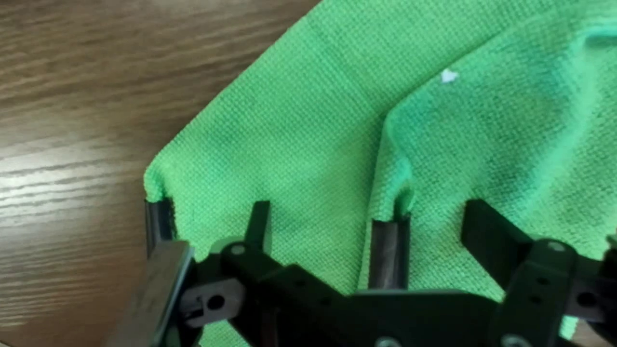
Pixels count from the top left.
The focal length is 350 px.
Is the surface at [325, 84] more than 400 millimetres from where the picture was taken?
No.
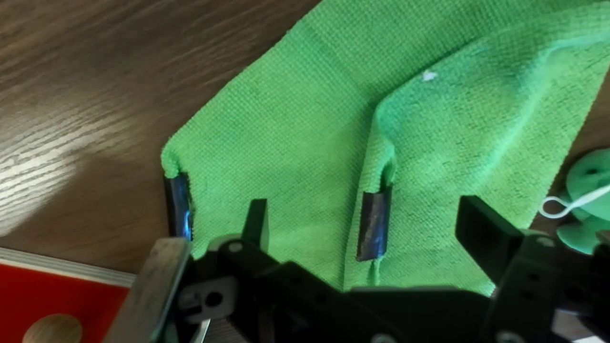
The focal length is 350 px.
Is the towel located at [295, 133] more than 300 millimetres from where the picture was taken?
No.
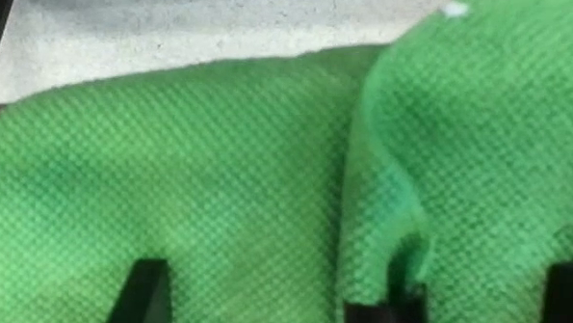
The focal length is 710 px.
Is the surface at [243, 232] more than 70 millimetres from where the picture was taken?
Yes.
